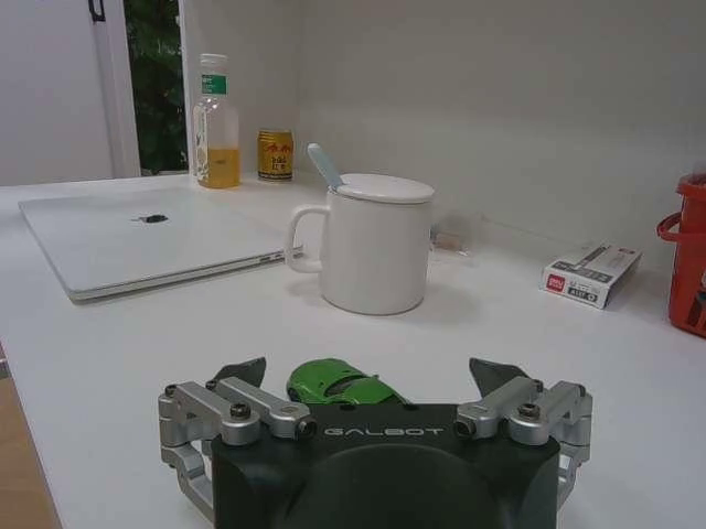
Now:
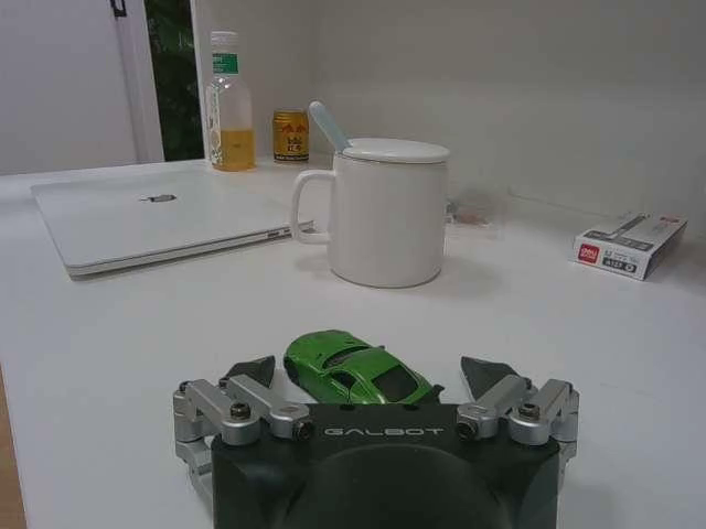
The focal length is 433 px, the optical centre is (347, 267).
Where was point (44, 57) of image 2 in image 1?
[17, 59]
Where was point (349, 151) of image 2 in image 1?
[342, 189]
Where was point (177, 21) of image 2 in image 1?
[156, 28]
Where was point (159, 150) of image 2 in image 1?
[135, 157]
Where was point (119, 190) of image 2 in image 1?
[109, 208]
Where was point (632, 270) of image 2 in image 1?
[594, 299]
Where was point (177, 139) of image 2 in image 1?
[153, 144]
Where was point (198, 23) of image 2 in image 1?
[186, 43]
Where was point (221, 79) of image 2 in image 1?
[209, 100]
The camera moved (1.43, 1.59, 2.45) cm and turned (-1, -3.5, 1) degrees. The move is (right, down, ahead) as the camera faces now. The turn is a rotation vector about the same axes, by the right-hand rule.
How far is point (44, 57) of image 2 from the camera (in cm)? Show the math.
In image 1: (17, 59)
Lens distortion: small
Without the rotation = (17, 59) rotated by (1, 3.5, -1) degrees = (51, 64)
Parallax in x = 51 - 44 = 7 px, too small to triangulate
Depth by eye ≈ 168.4 cm
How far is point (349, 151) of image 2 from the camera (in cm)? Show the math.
In image 1: (342, 189)
Lens distortion: small
Without the rotation = (342, 189) rotated by (1, 3.5, -1) degrees = (367, 181)
Parallax in y = 181 - 151 = 30 px
Pixels from centre = 181 - 267 = -86 px
Depth = (focal length · move down - pixels from centre · move ahead) / parallax = (433 · 1.59 - (-86) · 2.45) / 30 = (688.47 - (-210.7)) / 30 = 899.17 / 30 = 30.0 cm
